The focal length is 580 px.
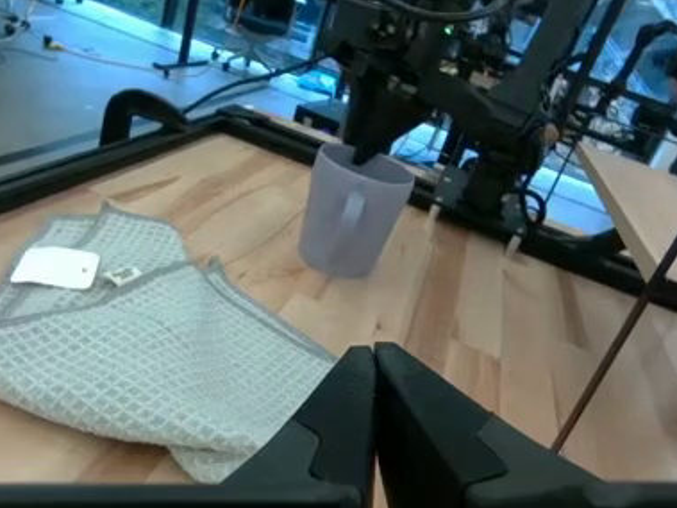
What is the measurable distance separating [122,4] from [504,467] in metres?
5.556

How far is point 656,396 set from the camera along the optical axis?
513 millimetres

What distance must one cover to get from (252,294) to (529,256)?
0.415m

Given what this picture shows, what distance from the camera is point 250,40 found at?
4698mm

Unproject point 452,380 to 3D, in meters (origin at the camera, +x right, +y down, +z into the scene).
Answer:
(0.084, 0.094, 0.432)

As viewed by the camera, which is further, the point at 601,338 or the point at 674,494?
the point at 601,338

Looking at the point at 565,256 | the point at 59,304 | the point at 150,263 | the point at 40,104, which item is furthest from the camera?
the point at 40,104

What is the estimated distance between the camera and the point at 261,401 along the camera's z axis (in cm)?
33.0

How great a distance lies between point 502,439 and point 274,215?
541 millimetres

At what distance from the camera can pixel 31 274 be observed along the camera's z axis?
36.4 cm

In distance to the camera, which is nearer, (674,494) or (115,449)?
(674,494)

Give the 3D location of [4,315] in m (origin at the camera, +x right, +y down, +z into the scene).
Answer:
(-0.196, 0.036, 0.330)

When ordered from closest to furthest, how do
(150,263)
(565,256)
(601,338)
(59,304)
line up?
(59,304) < (150,263) < (601,338) < (565,256)

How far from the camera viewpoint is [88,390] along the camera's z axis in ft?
0.915

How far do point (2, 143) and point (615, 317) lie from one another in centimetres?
280.4

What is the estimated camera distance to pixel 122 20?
16.086ft

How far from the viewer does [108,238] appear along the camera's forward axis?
1.395ft

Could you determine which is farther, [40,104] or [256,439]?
[40,104]

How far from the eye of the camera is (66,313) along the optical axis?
32.4 centimetres

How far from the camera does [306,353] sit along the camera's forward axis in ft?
1.302

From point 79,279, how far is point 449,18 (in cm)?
34.7

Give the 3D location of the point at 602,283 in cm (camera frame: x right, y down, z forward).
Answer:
(32.8, 3.7, 73.1)

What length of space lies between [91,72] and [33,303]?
4.293m
